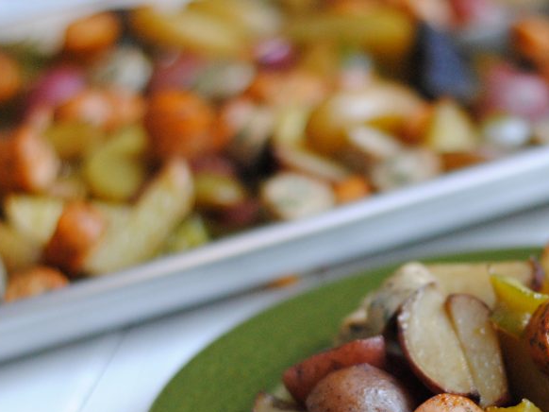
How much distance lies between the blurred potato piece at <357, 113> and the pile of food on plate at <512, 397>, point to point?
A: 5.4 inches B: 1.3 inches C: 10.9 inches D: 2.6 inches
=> C
